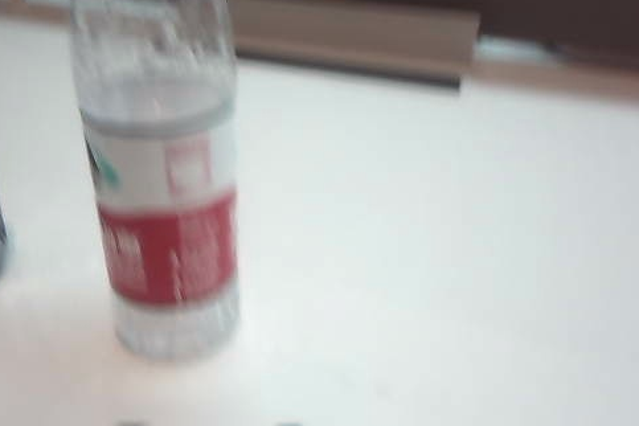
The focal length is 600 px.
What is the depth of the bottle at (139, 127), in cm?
23.6
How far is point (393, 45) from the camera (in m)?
0.698
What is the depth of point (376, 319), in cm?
31.9
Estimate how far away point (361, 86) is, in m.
0.623
